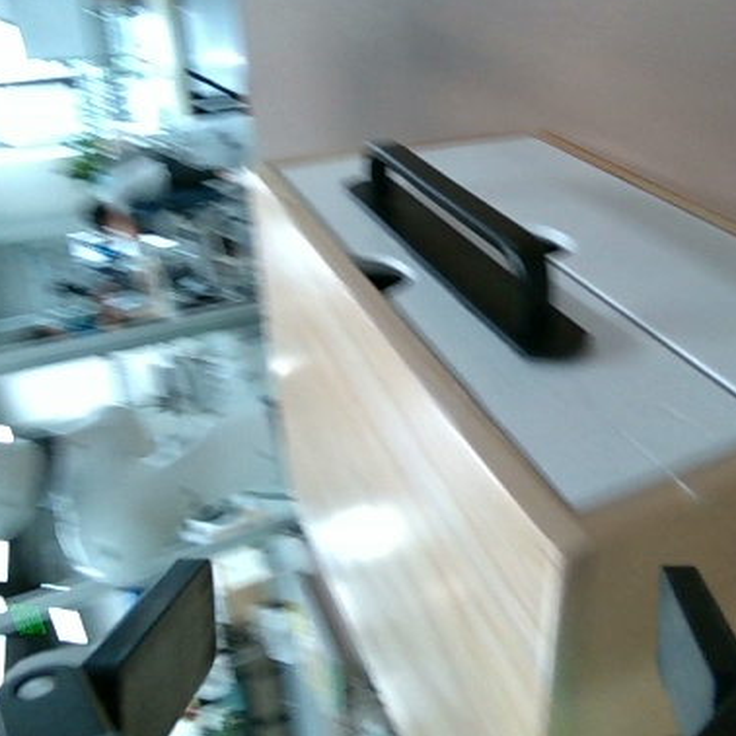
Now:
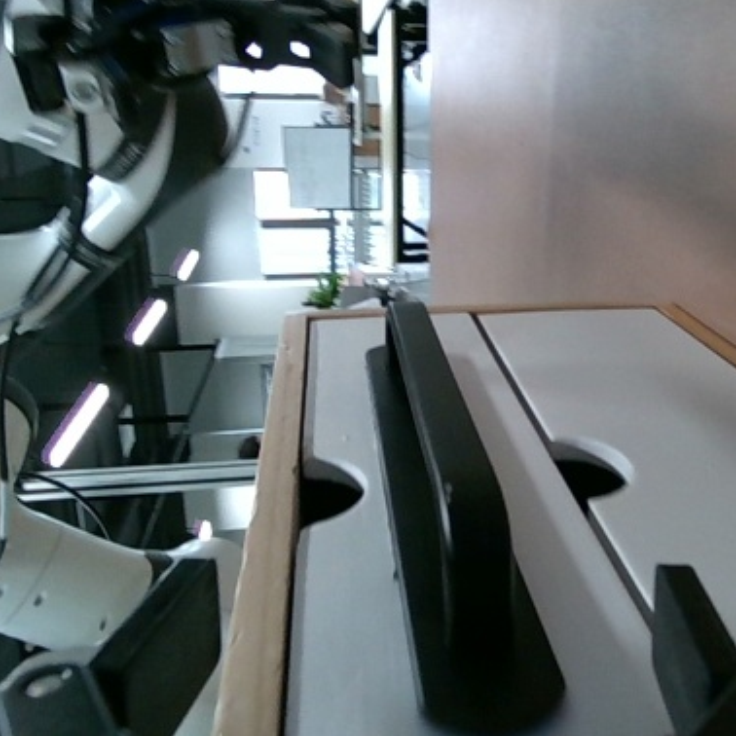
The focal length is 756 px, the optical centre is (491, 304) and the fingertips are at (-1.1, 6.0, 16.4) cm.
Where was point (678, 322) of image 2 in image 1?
[551, 143]
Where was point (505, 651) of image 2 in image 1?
[550, 324]
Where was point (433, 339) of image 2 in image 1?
[424, 162]
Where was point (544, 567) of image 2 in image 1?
[552, 293]
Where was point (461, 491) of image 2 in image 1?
[521, 244]
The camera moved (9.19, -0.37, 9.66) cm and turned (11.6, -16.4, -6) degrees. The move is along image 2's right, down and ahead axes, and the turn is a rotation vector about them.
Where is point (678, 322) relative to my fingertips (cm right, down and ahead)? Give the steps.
Same point in image 1: (551, 143)
Lens distortion: small
With the camera's turn undone = (551, 143) rotated by (-11.6, 16.4, 6) degrees = (786, 313)
Shift in x = 786 − 678 = 108 px
Pixels from centre = 786 − 491 = 295 px
Depth = (focal length × move right − pixels from centre × move ahead) / shift = (756 × 9.19 − 295 × 9.66) / 108 = (6947.64 − 2849.7) / 108 = 4097.94 / 108 = 37.9 cm
Right of the camera = (x − centre x) × depth / focal length = (678 − 491) × 37.9 / 756 = 9.4 cm
Down from the camera = (y − centre y) × depth / focal length = (322 − 304) × 37.9 / 756 = 0.9 cm
From the fingertips = (right, down, depth) − fingertips = (9.4, 0.9, 37.9) − (-1.1, 6.0, 16.4) = (10.5, -5.1, 21.5) cm
Between the fingers? no
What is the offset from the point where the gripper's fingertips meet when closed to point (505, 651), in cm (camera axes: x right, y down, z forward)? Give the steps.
Same point in image 1: (550, 324)
Lens distortion: small
With the camera's turn undone = (550, 324) rotated by (-11.6, 16.4, 6) degrees = (773, 507)
Shift in x = 773 − 505 = 268 px
Pixels from centre = 773 − 491 = 282 px
Depth = (focal length × move right − pixels from centre × move ahead) / shift = (756 × 9.19 − 282 × 9.66) / 268 = (6947.64 − 2724.12) / 268 = 4223.52 / 268 = 15.8 cm
Right of the camera = (x − centre x) × depth / focal length = (505 − 491) × 15.8 / 756 = 0.3 cm
Down from the camera = (y − centre y) × depth / focal length = (651 − 304) × 15.8 / 756 = 7.3 cm
From the fingertips = (right, down, depth) − fingertips = (0.3, 7.3, 15.8) − (-1.1, 6.0, 16.4) = (1.4, 1.3, -0.6) cm
Between the fingers? maybe
